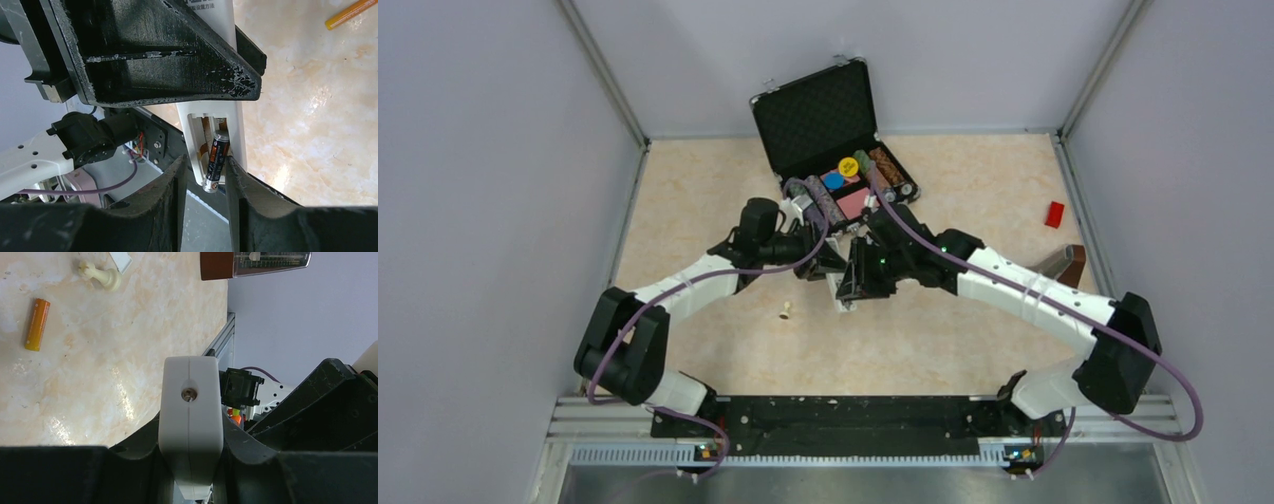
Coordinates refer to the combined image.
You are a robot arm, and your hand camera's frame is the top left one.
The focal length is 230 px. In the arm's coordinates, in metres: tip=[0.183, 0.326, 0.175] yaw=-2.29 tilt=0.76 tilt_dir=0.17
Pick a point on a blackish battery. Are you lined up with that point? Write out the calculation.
Blackish battery: pixel (216, 163)
Where the gripper would land, going straight down: (206, 158)
Offset right in the picture ≈ 0.007 m
Offset up in the picture ≈ 0.000 m
Picture right, in the arm's axes = (cos(yaw), sin(yaw)) = (cos(-2.29), sin(-2.29)) = (-0.659, -0.752)
Picture up, in the arm's axes = (-sin(yaw), cos(yaw)) = (0.752, -0.659)
Move = offset right * picture right + offset up * picture up = 0.007 * (-0.659, -0.752) + 0.000 * (0.752, -0.659) = (-0.005, -0.005) m
Target = tip + move = (0.183, 0.326) + (-0.005, -0.005) = (0.178, 0.321) m
Length of the move = sqrt((-0.005)^2 + (-0.005)^2) = 0.007 m
Lined up (within 0.02 m)? 0.007 < 0.02, so yes
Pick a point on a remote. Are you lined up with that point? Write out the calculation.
Remote: pixel (238, 134)
Where the gripper would land, going straight down: (206, 158)
Offset right in the picture ≈ 0.020 m
Offset up in the picture ≈ 0.023 m
Picture right, in the arm's axes = (cos(yaw), sin(yaw)) = (cos(-2.29), sin(-2.29)) = (-0.659, -0.752)
Picture up, in the arm's axes = (-sin(yaw), cos(yaw)) = (0.752, -0.659)
Move = offset right * picture right + offset up * picture up = 0.020 * (-0.659, -0.752) + 0.023 * (0.752, -0.659) = (0.004, -0.030) m
Target = tip + move = (0.183, 0.326) + (0.004, -0.030) = (0.187, 0.296) m
Length of the move = sqrt(0.004^2 + (-0.030)^2) = 0.030 m
Lined up (within 0.02 m)? 0.030 >= 0.02, so no
